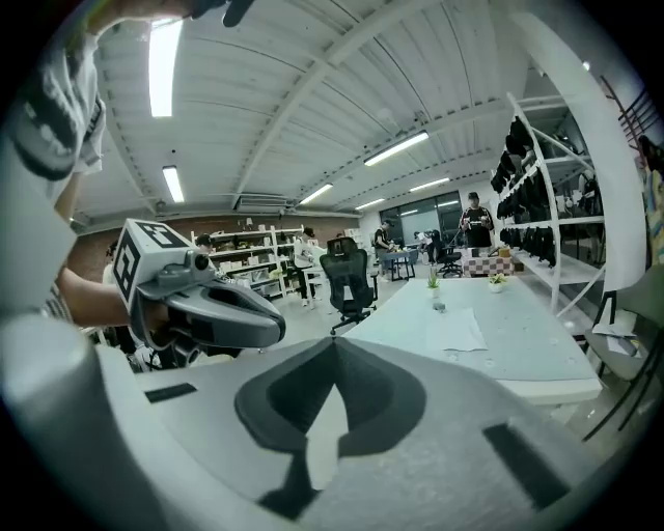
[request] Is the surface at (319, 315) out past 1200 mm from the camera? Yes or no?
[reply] Yes
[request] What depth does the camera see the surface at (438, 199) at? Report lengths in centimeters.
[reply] It's roughly 494.6 cm from the lens.
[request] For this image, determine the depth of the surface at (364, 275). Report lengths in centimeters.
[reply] Around 167.6 cm.
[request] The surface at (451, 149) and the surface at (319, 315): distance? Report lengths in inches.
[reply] The distance is about 183.5 in.
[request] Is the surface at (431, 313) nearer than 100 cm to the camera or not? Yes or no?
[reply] Yes
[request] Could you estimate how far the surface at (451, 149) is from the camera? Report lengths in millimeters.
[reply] The camera is 2690 mm from the surface at (451, 149).
